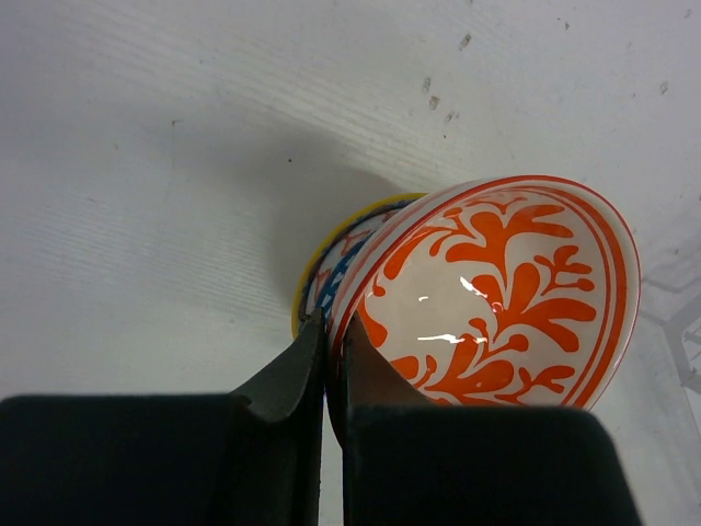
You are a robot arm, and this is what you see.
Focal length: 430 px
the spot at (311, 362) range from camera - 10 centimetres
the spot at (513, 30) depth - 25 centimetres
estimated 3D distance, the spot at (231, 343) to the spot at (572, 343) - 19 centimetres
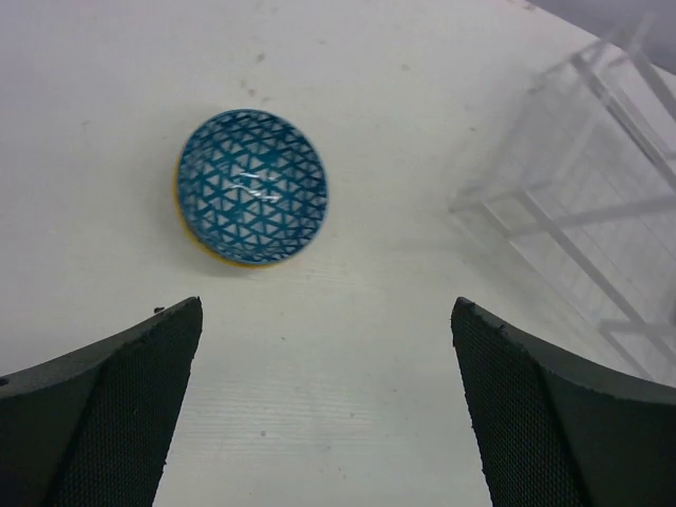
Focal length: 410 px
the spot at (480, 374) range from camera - 12 centimetres
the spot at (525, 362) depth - 9 centimetres
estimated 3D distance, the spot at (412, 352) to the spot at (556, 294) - 22 centimetres
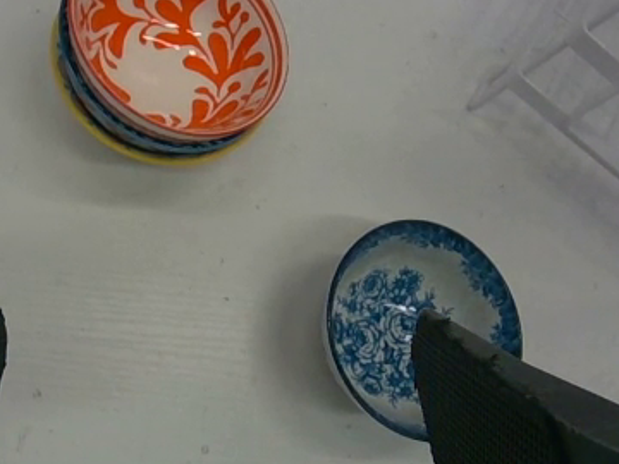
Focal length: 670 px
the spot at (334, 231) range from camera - 42 centimetres
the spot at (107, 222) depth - 37 centimetres
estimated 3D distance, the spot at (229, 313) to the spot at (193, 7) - 17 centimetres
